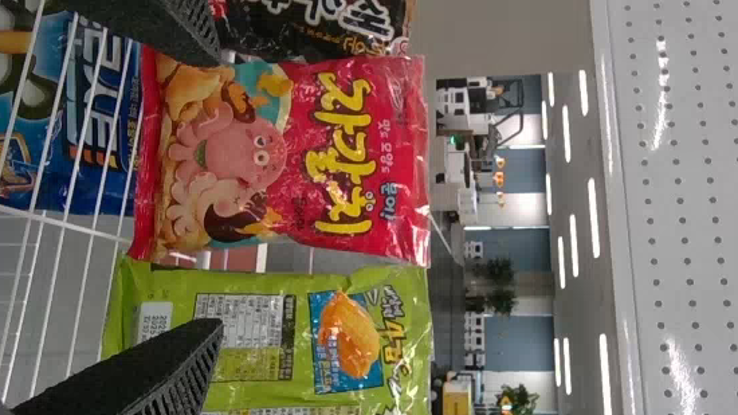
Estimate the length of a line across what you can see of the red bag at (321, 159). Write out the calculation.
Physical size: about 20.3 cm
Endpoints: (142, 154), (426, 163)
Size in pixels = sqrt((426 - 142)^2 + (163 - 154)^2) = 284 px
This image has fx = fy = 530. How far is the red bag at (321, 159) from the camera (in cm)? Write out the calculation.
Distance from the camera = focal length * physical size / size in pixels = 530 * 20.3 / 284 = 37.9 cm
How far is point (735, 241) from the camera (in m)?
0.403
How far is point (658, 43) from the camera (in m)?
0.451
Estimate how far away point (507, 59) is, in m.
2.431
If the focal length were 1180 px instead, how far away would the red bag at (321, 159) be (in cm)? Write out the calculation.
Distance from the camera = focal length * physical size / size in pixels = 1180 * 20.3 / 284 = 84.3 cm
